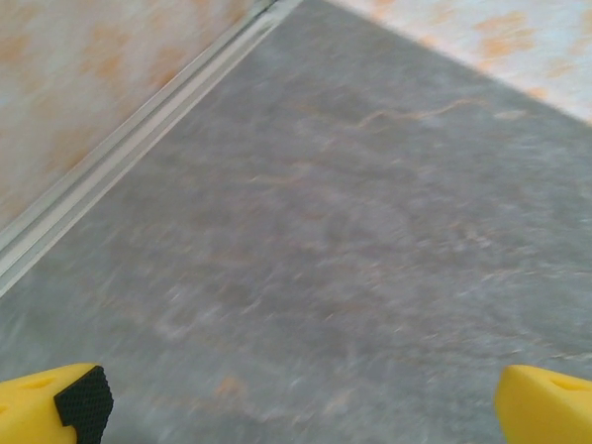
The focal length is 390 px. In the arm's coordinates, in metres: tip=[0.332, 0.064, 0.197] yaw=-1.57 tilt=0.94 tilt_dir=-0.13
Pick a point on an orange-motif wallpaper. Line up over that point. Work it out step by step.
Orange-motif wallpaper: at (73, 64)
Where the gripper would land: (256, 419)
Gap right in the image ≈ -0.165 m
Gap up in the image ≈ 0.264 m
Image right, in the arm's axes = (cos(yaw), sin(yaw)) = (cos(-1.57), sin(-1.57)) = (0.001, -1.000)
Image up, in the arm's axes = (-sin(yaw), cos(yaw)) = (1.000, 0.001)
Move = gap right · image right + gap up · image up = -0.165 · (0.001, -1.000) + 0.264 · (1.000, 0.001) = (0.264, 0.165) m
Target = tip + move = (0.332, 0.064) + (0.264, 0.165) = (0.596, 0.229) m
Length of the move = √(0.264² + 0.165²) = 0.311 m
Lined up already (within 0.02 m)? 0.311 ≥ 0.02, so no
